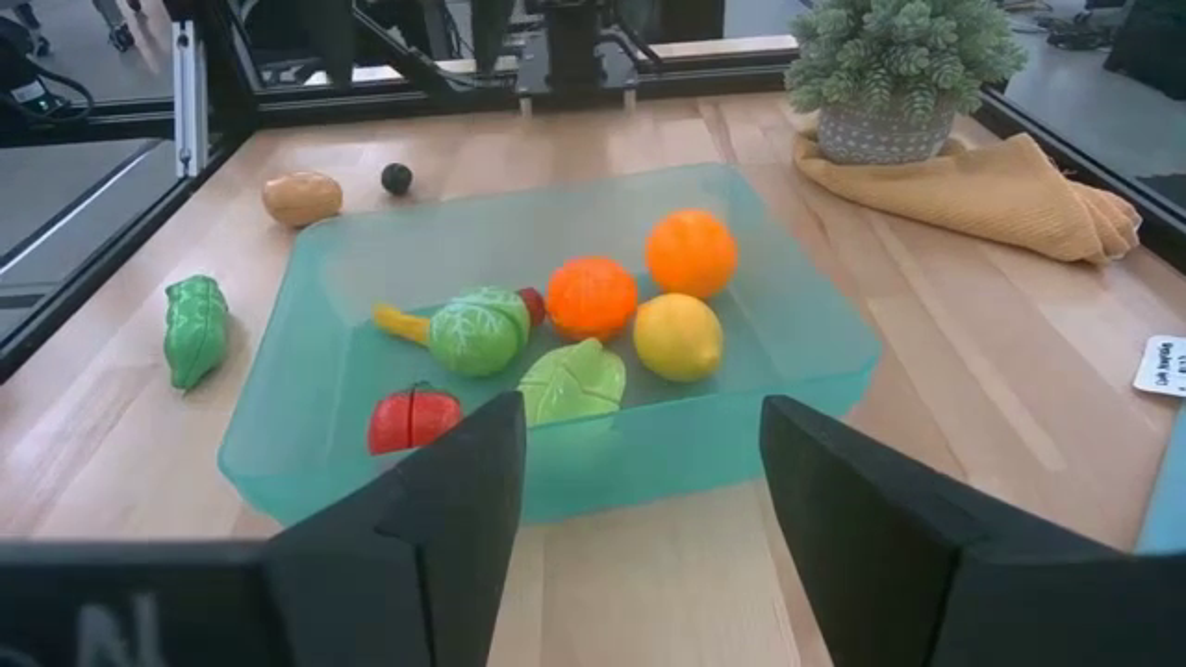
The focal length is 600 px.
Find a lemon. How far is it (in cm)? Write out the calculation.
Position in the image: (677, 325)
Edge pixels: (634, 337), (723, 337)
Apparent size = 723 - 634 = 89 px
Physical size ≈ 4.4 cm
Distance = focal length × physical size / apparent size = 600 × 4.4 / 89 = 29.7 cm
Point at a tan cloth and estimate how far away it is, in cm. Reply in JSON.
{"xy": [990, 191], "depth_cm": 39.8}
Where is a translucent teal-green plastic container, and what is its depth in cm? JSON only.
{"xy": [401, 258], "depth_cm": 36.1}
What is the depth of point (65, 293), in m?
0.415
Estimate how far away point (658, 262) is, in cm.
34.4
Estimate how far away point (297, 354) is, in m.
0.282
